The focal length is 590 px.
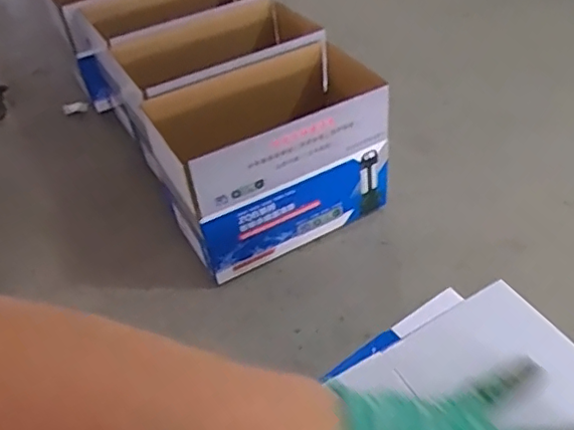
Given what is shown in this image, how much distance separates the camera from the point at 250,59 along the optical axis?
110.3 centimetres

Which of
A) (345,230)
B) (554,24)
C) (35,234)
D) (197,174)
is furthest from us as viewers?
(554,24)

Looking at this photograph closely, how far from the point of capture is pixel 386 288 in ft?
3.413

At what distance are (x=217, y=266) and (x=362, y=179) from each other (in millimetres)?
317

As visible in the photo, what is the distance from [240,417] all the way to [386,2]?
1.573 metres

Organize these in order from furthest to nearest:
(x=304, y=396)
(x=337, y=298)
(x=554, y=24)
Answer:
(x=554, y=24) > (x=337, y=298) > (x=304, y=396)

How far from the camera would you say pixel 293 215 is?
1.079 metres

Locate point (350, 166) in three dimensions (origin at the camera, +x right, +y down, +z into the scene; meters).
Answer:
(0.117, -0.090, 1.077)

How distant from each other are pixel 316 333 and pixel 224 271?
0.656 ft

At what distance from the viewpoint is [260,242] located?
1074mm

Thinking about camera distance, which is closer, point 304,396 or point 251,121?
point 304,396

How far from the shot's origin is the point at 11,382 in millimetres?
292

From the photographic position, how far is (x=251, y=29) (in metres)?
1.284

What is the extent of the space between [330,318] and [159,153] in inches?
17.89

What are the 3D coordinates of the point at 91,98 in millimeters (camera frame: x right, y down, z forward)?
(-466, -278, 1417)

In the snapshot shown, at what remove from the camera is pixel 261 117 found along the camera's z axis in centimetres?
119.7

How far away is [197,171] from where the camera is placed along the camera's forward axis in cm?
91.2

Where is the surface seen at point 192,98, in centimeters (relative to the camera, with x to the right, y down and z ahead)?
(-17.1, -21.1, 106.8)

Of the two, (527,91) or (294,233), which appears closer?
(294,233)

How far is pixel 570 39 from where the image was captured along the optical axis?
1.541 m

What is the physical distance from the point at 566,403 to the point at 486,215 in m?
0.810

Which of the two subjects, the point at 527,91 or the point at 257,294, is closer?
the point at 257,294

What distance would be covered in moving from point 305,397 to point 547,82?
1.335m
